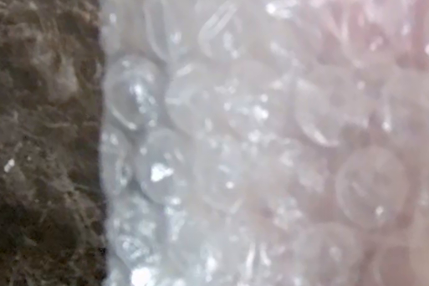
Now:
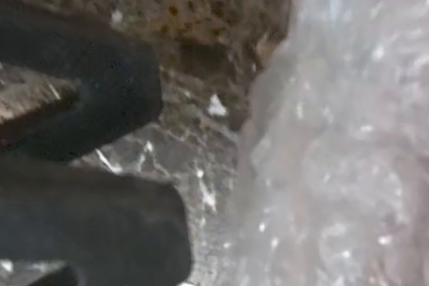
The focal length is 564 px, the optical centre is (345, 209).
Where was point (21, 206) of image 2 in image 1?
moved
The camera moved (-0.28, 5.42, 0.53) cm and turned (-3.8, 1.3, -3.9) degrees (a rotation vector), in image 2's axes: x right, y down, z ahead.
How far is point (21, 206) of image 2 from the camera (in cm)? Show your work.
Same point in image 1: it moved, so can't triangulate
Depth by eye ~ 6.7 cm
